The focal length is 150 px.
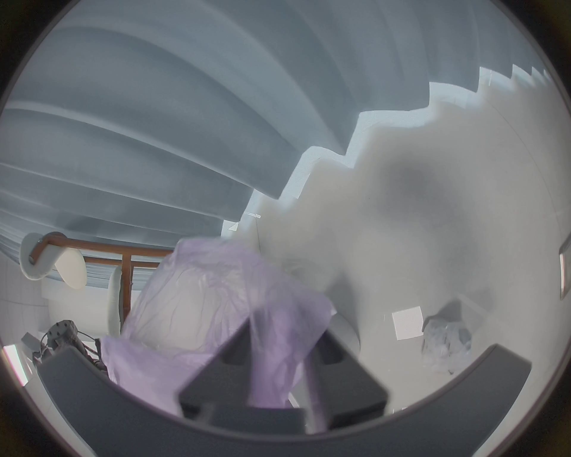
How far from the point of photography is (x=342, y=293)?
0.928 ft

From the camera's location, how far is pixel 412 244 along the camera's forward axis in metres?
0.21

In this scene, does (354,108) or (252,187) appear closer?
(354,108)

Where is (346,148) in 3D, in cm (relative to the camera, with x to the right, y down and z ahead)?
(13.6, -17.8, 30.4)

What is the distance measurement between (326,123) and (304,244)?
0.25 m

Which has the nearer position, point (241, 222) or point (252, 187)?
point (252, 187)

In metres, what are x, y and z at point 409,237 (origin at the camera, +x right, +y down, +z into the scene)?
(0.206, 0.013, 0.214)

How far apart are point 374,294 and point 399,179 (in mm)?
211

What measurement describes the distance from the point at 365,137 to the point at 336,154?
74 mm

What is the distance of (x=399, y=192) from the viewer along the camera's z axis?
0.23m

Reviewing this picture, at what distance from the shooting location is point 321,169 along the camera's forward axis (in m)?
0.35

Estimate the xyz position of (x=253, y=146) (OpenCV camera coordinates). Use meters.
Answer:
(-0.067, -0.174, 0.296)

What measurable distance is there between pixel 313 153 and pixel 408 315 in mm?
403

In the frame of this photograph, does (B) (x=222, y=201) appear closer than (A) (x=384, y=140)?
No

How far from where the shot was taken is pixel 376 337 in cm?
22.3

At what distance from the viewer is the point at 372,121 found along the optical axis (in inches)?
10.45

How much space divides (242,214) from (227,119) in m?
0.33

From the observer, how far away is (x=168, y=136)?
7.38 inches

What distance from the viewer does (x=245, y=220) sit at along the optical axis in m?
0.52

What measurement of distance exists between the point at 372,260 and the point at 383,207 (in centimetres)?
9.8

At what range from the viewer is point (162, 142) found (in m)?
0.18

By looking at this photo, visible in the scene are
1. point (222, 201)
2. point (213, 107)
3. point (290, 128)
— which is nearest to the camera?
point (213, 107)

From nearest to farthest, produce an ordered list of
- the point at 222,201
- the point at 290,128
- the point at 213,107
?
the point at 213,107
the point at 290,128
the point at 222,201
